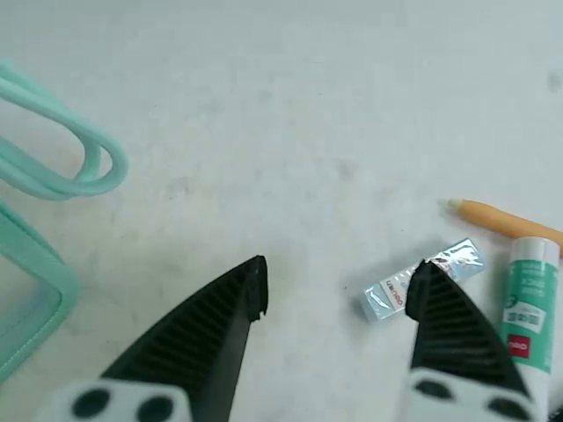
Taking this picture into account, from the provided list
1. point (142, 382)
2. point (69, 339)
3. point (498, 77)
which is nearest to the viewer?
point (142, 382)

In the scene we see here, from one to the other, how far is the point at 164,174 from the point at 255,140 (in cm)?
5.4

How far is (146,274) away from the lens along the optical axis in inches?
7.69

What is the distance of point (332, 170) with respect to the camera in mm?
222

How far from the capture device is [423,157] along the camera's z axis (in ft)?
0.748

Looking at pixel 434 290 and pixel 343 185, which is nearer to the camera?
pixel 434 290

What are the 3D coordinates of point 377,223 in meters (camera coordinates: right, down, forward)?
(0.046, 0.007, 0.212)

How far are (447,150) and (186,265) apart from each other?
159 mm

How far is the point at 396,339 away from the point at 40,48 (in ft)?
0.876

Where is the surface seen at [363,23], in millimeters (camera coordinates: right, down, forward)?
(48, -126, 266)

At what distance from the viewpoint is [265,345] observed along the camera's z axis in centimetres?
18.7

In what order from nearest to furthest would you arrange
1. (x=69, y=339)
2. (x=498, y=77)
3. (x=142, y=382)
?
(x=142, y=382) → (x=69, y=339) → (x=498, y=77)

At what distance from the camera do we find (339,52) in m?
0.256

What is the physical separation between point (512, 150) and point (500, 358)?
182 mm

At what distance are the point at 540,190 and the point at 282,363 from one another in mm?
170

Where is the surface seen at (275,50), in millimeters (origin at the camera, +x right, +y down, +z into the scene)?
(-10, -102, 253)

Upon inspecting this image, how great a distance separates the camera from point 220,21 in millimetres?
261

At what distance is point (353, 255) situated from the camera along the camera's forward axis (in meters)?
0.204

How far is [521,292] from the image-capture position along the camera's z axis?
0.187 m

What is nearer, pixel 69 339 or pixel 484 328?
pixel 484 328

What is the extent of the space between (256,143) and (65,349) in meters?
0.139

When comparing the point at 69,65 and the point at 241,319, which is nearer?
the point at 241,319

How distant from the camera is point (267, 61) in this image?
0.250m
